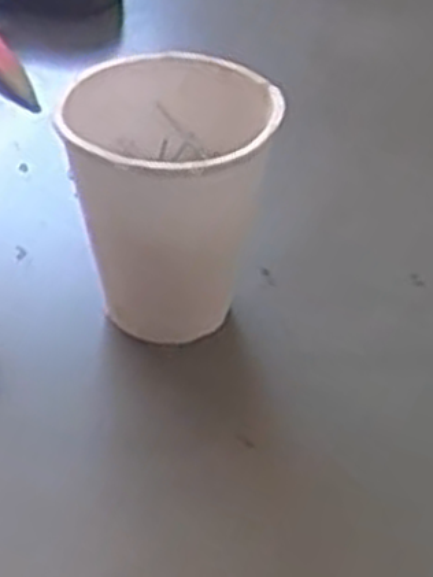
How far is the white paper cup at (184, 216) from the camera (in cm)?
40.3
